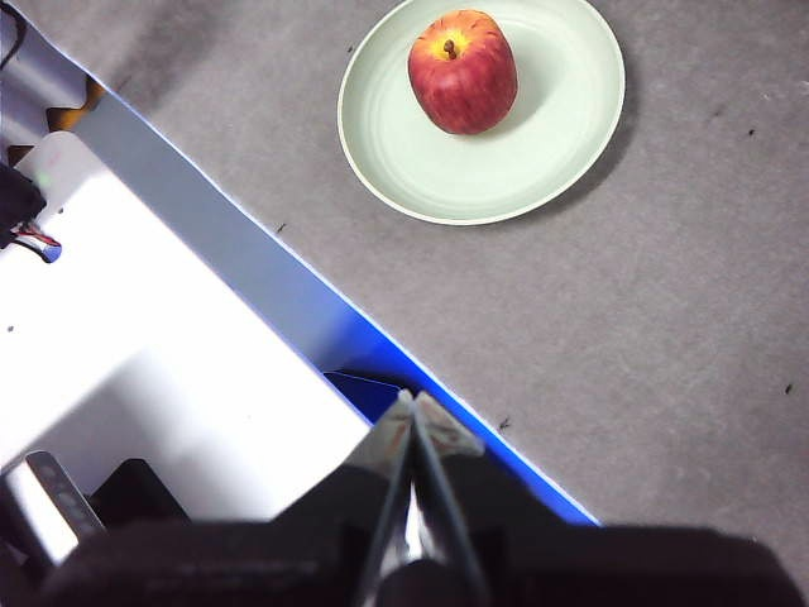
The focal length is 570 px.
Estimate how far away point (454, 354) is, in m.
0.378
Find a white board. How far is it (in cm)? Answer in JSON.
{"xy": [152, 342], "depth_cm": 42.8}
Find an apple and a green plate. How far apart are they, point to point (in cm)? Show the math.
Apple: at (462, 70), depth ~ 35.8 cm
Green plate: at (531, 165), depth ~ 39.7 cm
Gap across the image ~ 7.2 cm
Depth gap = 39.7 - 35.8 = 3.9 cm
Total distance = sqrt(gap across the image**2 + depth gap**2) = sqrt(7.2**2 + 3.9**2) = 8.2 cm
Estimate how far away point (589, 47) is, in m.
0.401
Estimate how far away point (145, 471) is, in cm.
39.7
